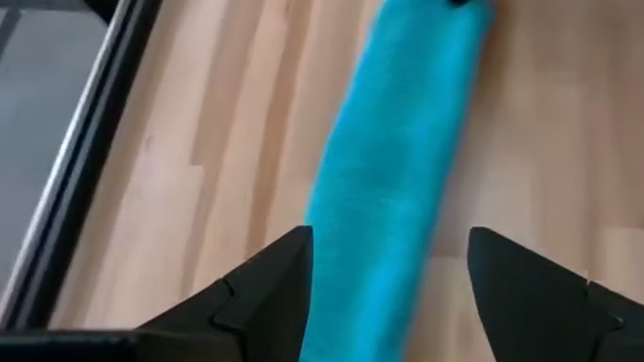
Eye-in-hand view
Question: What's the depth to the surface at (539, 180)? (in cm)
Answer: ~27.7 cm.

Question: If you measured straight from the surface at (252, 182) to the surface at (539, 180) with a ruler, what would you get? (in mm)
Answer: ~203 mm.

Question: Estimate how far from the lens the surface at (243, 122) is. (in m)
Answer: ~0.337 m.

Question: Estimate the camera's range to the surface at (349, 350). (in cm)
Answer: ~25.7 cm.

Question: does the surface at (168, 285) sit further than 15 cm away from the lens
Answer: Yep.

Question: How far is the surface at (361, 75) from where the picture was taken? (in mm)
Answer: ~315 mm.

